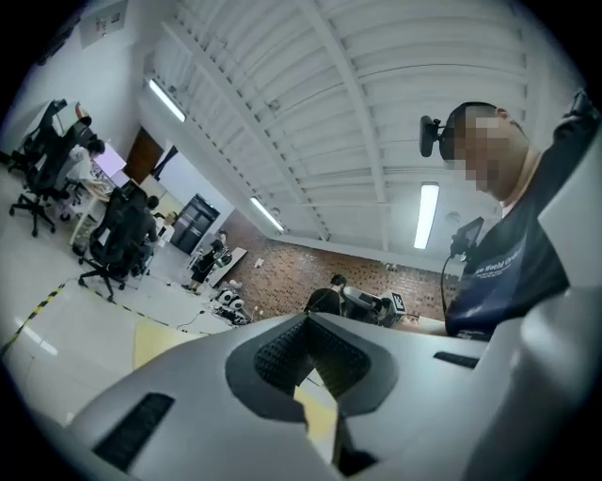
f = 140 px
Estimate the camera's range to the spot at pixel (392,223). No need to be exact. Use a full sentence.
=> Measured from the camera, the spot at pixel (392,223) is 2.1 m away.
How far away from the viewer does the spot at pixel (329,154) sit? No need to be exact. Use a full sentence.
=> The spot at pixel (329,154) has a depth from the camera of 1.6 m.
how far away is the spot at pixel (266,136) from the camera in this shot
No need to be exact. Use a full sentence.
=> The picture puts the spot at pixel (266,136) at a depth of 1.7 m.
